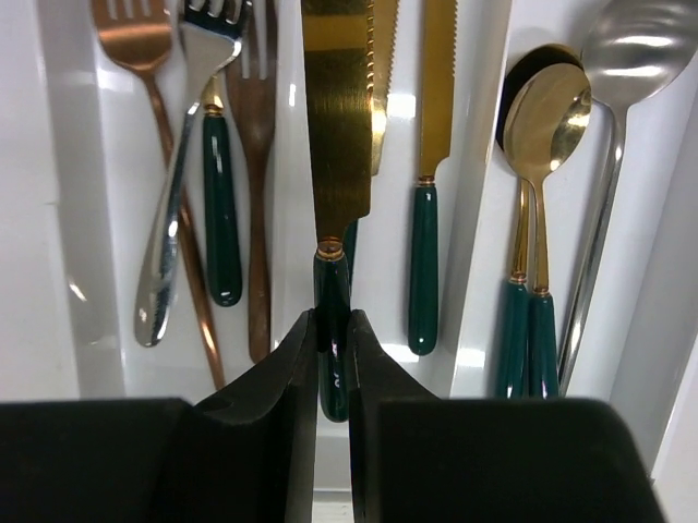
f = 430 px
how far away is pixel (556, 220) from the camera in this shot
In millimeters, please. 202 millimeters.
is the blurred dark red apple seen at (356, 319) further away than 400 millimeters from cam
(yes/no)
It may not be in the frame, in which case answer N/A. N/A
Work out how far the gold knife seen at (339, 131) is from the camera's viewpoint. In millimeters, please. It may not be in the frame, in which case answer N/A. Roughly 111 millimeters from the viewpoint.
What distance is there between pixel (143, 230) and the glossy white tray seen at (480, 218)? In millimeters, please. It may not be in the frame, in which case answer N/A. Close to 151 millimeters.
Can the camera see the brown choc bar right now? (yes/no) No
